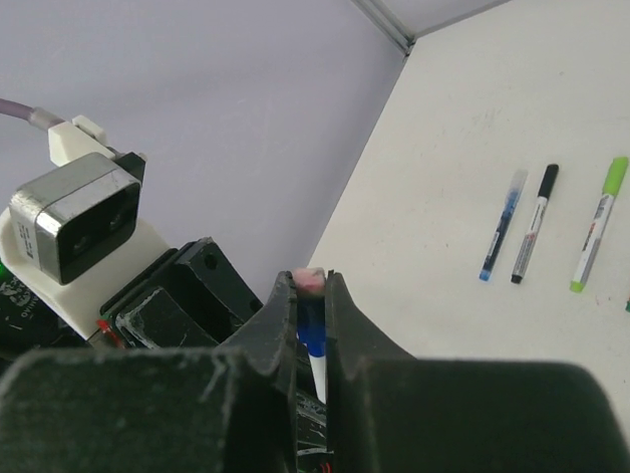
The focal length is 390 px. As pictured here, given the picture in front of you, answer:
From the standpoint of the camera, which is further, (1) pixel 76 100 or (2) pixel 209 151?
(2) pixel 209 151

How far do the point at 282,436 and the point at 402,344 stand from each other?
0.451 metres

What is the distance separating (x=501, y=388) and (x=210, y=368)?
2.5cm

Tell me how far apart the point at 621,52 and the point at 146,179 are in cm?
67.5

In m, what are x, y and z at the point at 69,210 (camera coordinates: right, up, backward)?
(-0.091, 0.010, -0.144)

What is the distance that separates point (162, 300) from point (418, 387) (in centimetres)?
15.8

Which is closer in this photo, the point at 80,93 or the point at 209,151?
the point at 80,93

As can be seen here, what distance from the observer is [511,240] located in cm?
43.2

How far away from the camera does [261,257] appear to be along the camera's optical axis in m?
0.786

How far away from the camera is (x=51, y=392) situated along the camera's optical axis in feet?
0.106

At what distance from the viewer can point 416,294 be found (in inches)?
19.79

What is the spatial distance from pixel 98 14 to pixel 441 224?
0.602 metres

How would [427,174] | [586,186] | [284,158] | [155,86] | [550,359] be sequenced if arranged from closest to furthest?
[550,359] → [586,186] → [427,174] → [155,86] → [284,158]

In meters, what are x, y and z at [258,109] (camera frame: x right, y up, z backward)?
(-0.108, 0.241, -0.744)

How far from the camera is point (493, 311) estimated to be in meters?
0.414

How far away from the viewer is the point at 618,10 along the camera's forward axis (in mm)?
455

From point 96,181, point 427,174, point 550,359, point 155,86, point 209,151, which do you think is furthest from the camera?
point 209,151

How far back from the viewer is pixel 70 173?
0.152m

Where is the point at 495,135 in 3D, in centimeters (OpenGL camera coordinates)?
(24.0, 13.5, -51.7)

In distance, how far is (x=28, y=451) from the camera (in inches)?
1.16

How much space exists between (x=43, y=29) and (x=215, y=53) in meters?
0.252

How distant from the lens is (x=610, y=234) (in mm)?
357

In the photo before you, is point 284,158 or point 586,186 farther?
point 284,158
